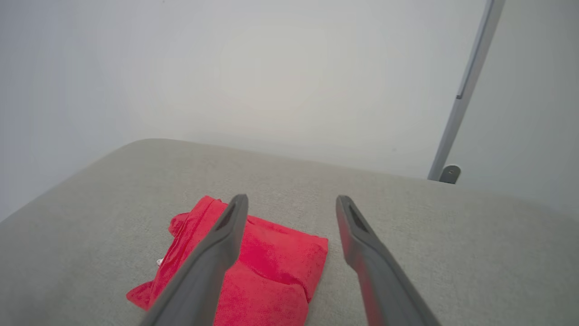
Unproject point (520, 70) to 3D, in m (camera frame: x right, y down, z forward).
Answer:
(0.453, -0.181, 0.406)

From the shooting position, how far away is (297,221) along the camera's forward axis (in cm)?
33.7

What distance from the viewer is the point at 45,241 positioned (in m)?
0.365

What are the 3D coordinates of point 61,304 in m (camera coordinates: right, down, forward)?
(-0.308, 0.191, 0.282)

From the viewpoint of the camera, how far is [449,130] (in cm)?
52.0

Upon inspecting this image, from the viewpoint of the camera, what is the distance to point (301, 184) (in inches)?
16.08

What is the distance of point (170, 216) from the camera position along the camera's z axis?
14.63 inches

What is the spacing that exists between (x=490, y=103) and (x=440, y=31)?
0.644ft

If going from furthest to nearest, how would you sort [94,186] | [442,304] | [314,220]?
[94,186]
[314,220]
[442,304]

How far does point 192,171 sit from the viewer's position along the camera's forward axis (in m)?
0.468

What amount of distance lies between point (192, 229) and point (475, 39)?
588 millimetres

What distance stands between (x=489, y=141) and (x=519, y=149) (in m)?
0.068

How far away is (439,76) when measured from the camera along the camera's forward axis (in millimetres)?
458

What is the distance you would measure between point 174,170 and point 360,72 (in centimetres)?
47.4

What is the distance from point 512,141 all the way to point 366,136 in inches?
12.94

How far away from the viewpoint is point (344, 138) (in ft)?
2.067

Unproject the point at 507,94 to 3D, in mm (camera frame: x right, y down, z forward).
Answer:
(458, -146, 443)

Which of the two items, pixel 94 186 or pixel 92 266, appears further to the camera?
pixel 94 186

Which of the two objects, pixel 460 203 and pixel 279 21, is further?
pixel 279 21

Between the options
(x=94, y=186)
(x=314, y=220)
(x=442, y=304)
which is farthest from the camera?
(x=94, y=186)

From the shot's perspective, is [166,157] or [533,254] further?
[166,157]

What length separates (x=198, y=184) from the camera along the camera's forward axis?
429mm

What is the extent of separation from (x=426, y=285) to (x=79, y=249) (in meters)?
0.504
